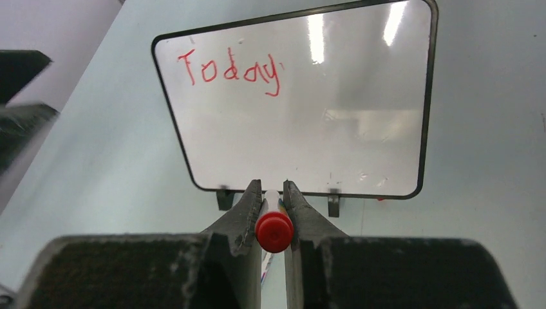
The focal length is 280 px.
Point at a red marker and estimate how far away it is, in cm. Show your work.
Pixel: (273, 224)
Endpoints: (255, 229), (287, 215)
Size in the image = √((287 − 255)² + (229 − 215)²) = 35 px
True size ≈ 1.1 cm
Distance = focal length × true size / size in the image = 280 × 1.1 / 35 = 8.8 cm
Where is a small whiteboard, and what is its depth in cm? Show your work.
Pixel: (296, 88)
Endpoints: (167, 99), (429, 99)
Size in the image = 429 − 167 = 262 px
True size ≈ 29.5 cm
Distance = focal length × true size / size in the image = 280 × 29.5 / 262 = 31.5 cm
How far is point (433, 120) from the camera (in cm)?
36.3
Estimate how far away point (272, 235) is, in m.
0.08
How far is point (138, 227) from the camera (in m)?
0.43
